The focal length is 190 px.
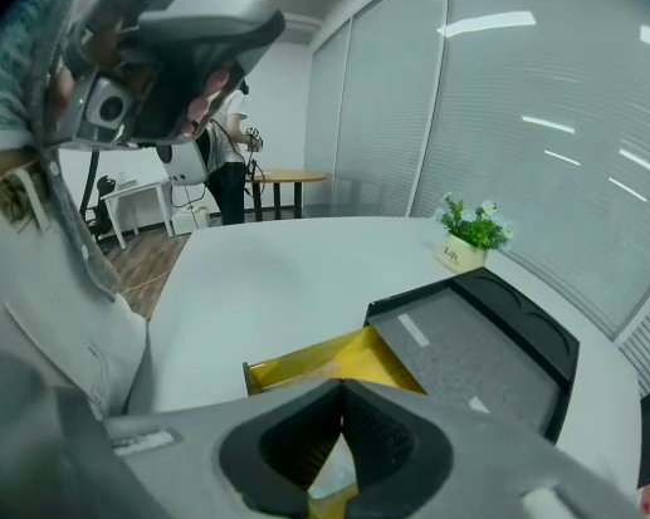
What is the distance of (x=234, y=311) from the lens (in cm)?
26.2

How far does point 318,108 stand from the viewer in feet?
6.606

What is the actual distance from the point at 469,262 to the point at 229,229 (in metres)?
0.632

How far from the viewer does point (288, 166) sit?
268.2cm

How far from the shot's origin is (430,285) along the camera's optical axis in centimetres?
21.0

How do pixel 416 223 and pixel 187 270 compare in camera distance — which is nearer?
pixel 187 270

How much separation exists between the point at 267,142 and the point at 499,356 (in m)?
3.039

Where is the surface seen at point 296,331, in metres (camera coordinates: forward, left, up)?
(0.237, 0.039, -0.093)

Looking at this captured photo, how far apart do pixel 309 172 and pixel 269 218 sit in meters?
1.174

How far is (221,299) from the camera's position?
0.281 metres

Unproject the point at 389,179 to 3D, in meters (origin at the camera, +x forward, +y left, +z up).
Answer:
(1.168, -0.406, 0.533)

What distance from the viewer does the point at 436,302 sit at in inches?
8.07

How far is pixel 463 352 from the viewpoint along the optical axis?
142mm

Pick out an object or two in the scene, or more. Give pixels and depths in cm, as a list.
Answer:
- drawer [318, 365]: 18.2 cm

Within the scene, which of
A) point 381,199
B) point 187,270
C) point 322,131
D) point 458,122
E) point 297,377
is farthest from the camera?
point 322,131

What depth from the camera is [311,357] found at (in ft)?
0.555

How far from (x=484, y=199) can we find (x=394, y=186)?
58.6 cm

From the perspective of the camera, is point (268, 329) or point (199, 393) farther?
point (268, 329)
